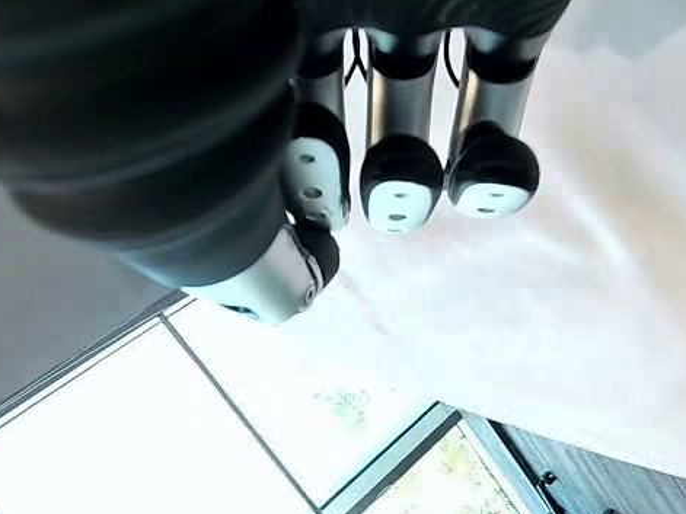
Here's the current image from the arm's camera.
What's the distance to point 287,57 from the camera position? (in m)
Around 0.060 m.

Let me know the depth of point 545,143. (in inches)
Around 8.3 in.

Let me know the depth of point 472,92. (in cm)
Around 10.5 cm.

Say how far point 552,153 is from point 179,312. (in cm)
Around 239.9 cm.

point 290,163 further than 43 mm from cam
Yes.

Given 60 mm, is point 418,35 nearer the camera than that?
No.

